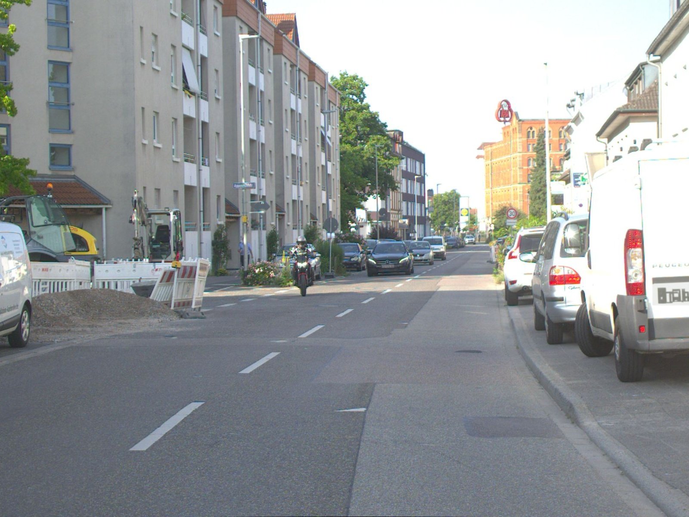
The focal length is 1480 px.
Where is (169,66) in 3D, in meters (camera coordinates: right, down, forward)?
(-6.31, -6.88, 53.07)

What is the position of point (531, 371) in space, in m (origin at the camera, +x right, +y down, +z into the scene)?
(2.15, 1.28, 16.93)

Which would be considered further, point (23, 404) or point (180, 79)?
point (180, 79)

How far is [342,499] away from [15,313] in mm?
11727

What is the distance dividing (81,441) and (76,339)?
11.1 meters

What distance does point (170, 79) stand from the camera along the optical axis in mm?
53409

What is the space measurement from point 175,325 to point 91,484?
16.5m

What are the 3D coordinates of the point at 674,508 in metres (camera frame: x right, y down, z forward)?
(1.90, 1.43, 8.49)

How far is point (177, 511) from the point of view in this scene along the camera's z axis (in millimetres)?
8106

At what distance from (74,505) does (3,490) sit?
2.11 feet

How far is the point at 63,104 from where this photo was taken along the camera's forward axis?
49611mm

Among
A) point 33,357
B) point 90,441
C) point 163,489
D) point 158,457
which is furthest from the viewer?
point 33,357

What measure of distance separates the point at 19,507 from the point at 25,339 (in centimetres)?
1279

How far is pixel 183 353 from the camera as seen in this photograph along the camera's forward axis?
63.4 ft

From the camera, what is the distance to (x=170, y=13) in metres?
53.5

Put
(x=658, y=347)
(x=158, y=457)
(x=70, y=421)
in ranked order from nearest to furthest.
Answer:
(x=158, y=457)
(x=70, y=421)
(x=658, y=347)

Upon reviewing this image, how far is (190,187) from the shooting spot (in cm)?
5682

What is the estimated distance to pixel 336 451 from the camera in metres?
10.5

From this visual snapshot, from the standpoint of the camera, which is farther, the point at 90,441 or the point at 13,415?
the point at 13,415

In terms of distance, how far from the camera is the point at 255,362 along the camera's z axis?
702 inches

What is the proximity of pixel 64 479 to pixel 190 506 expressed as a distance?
119cm

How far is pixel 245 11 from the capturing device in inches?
2771
